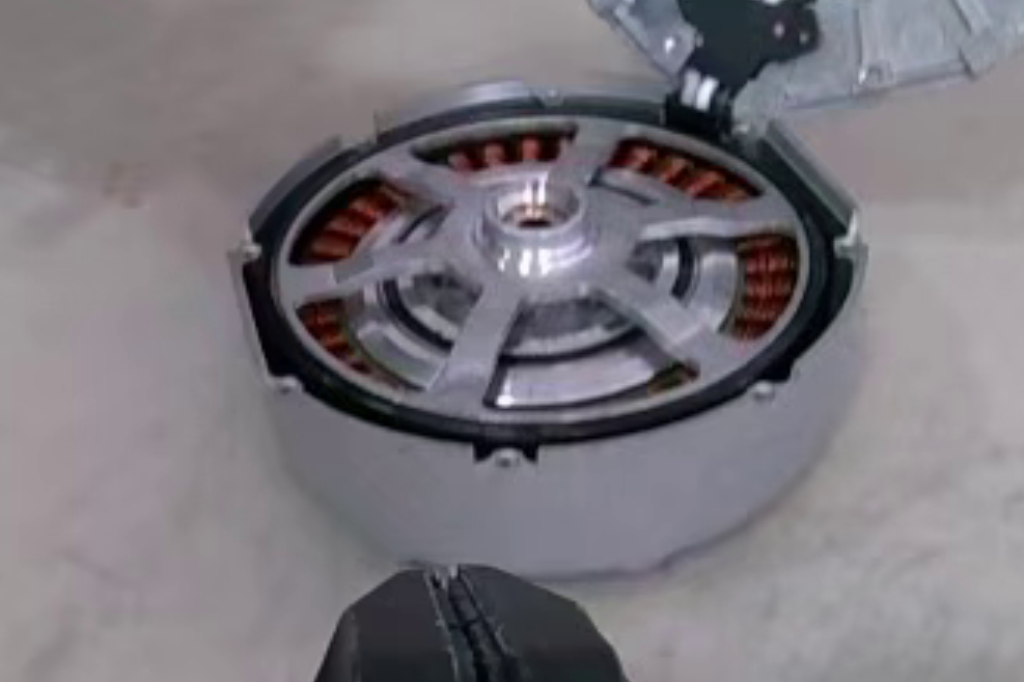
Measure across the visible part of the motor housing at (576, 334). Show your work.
Actual span ≈ 8.7 cm
Opposite edges: (250, 314), (849, 352)
Apparent span = sqrt((849 - 250)^2 + (352 - 314)^2) = 600 px
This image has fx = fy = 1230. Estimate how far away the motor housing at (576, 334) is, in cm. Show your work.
Depth = focal length * actual span / apparent span = 1230 * 8.7 / 600 = 17.8 cm
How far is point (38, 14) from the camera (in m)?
0.309
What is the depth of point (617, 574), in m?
0.173
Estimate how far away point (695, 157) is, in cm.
19.8
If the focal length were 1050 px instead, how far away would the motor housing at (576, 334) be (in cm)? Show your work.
Depth = focal length * actual span / apparent span = 1050 * 8.7 / 600 = 15.2 cm
